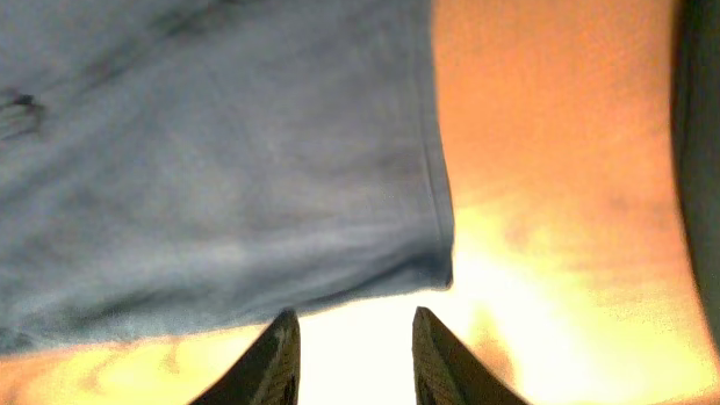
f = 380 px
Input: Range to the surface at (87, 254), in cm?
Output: Roughly 32.8 cm.
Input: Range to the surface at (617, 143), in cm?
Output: Roughly 25.6 cm.
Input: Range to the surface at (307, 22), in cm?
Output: Roughly 25.5 cm.
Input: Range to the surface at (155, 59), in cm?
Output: Roughly 27.4 cm.
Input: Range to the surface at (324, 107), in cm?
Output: Roughly 27.0 cm.
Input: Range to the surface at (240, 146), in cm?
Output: Roughly 28.6 cm.
